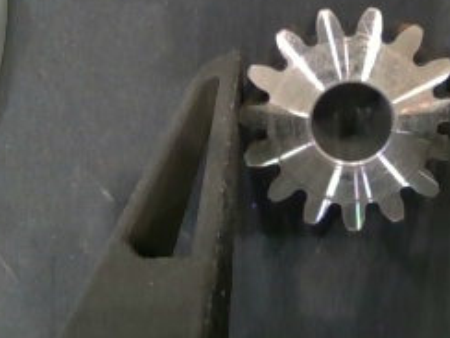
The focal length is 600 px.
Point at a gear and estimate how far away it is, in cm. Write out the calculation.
Position in the image: (353, 113)
Endpoints: (335, 206), (371, 8)
Size in pixels = sqrt((371 - 335)^2 + (206 - 8)^2) = 201 px
Actual size: about 3.9 cm
Depth = focal length * actual size / size in pixels = 600 * 3.9 / 201 = 11.6 cm
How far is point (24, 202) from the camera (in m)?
0.143
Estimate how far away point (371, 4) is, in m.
0.131
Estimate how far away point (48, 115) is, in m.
0.139
